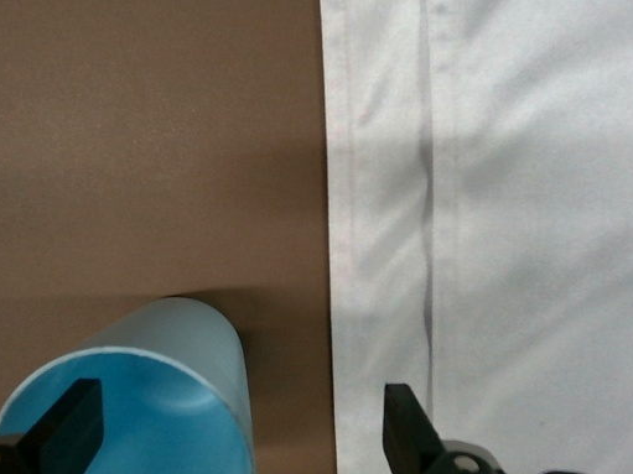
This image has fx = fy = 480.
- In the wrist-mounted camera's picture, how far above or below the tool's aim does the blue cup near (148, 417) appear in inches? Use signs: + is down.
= 1.1
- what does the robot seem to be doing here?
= gripping or placing a cup
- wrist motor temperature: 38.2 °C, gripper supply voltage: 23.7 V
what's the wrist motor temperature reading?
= 38.2 °C
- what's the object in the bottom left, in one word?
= cup
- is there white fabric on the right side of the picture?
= yes, white fabric covers the right side.
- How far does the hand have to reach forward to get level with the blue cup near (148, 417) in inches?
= 1.8
